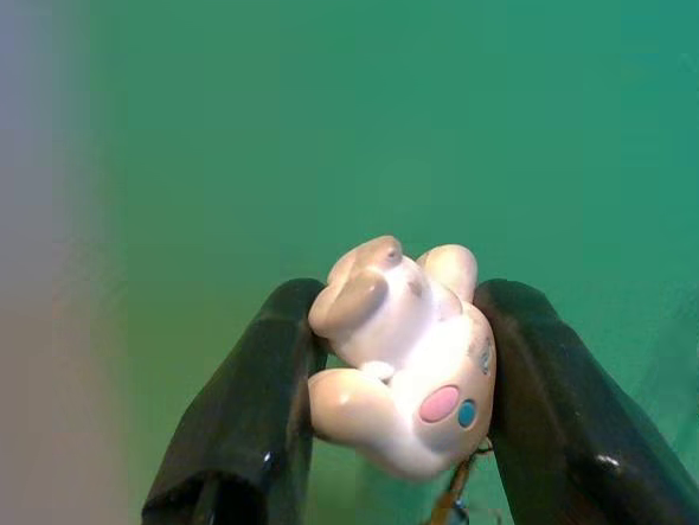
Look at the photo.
Measured from the camera, the white bear-shaped key charm @ (403,370) is 7.7 centimeters away.
The depth of the point at (297,373) is 7.0 centimeters.
From the lens, the point at (444,373) is about 7.5 centimeters away.
The distance from the camera to the point at (363,383) is 7.3 centimeters.
The point at (416,283) lies at roughly 7.8 centimeters from the camera.
Relative to the camera, the point at (544,427) sits at a depth of 6.3 centimeters.
